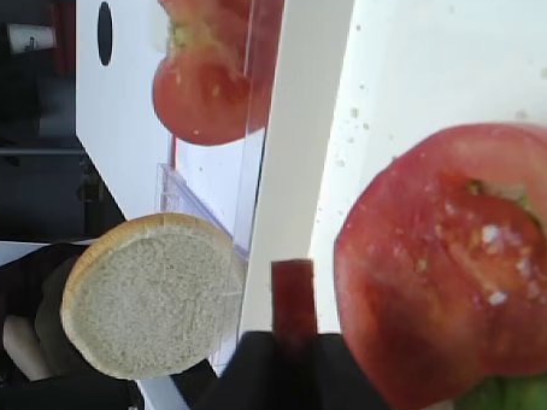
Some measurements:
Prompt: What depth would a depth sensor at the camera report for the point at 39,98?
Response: Approximately 310.7cm.

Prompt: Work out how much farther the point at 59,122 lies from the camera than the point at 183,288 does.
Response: Approximately 290.6cm.

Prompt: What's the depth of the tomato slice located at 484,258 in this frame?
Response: Approximately 13.0cm.

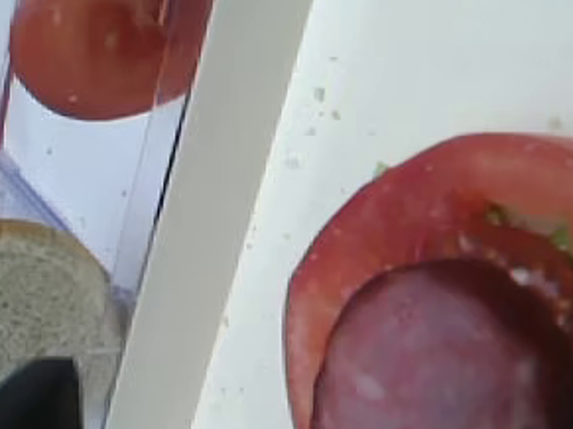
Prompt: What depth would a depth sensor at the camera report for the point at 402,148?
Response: Approximately 22.1cm.

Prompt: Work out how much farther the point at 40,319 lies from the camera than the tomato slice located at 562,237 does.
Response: Approximately 14.1cm.

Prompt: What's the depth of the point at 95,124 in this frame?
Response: Approximately 35.1cm.

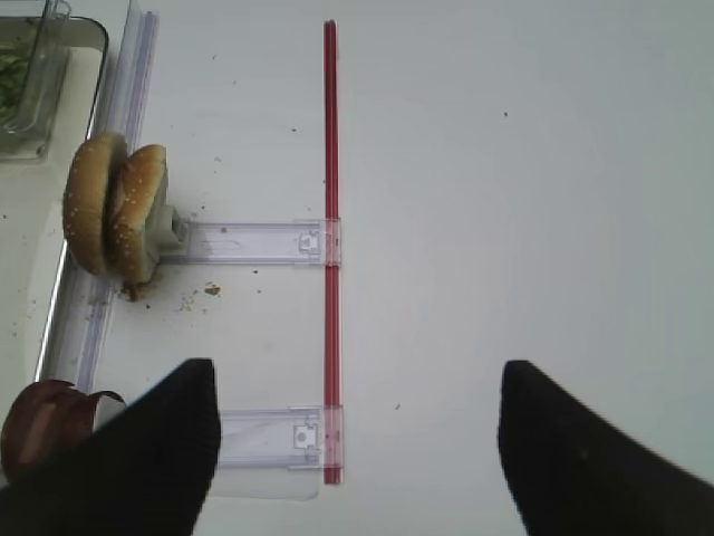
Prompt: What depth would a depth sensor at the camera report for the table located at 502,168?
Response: Approximately 45.5cm.

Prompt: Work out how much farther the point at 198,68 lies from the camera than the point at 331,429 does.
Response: Approximately 11.9cm.

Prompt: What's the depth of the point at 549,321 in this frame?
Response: Approximately 40.2cm.

